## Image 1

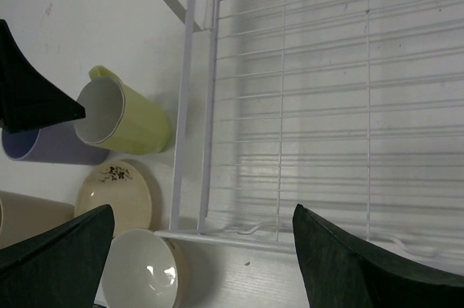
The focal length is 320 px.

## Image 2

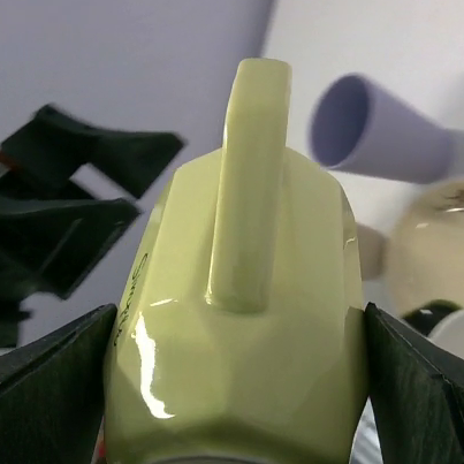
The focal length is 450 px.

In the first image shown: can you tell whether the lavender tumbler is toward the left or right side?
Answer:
left
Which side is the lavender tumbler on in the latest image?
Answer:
right
